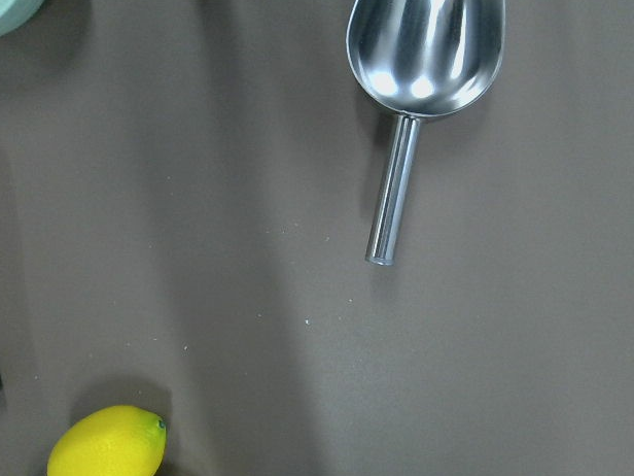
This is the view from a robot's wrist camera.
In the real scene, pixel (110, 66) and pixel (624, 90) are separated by 375 millimeters, point to point.
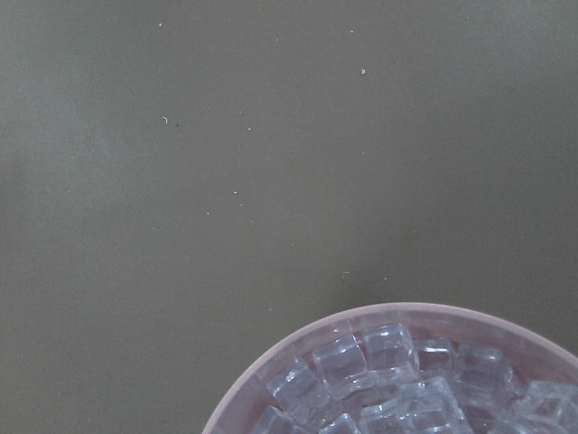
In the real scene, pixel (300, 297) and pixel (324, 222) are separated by 52 millimeters, point to point.
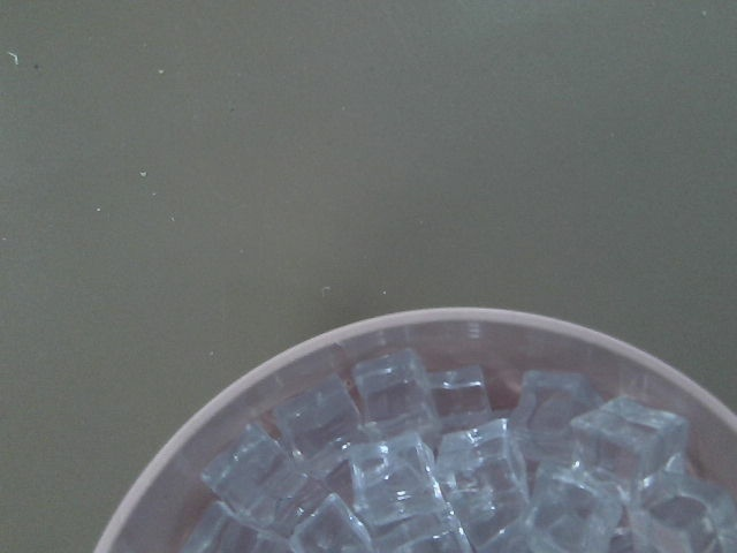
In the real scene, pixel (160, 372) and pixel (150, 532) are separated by 91 millimeters, point to point.
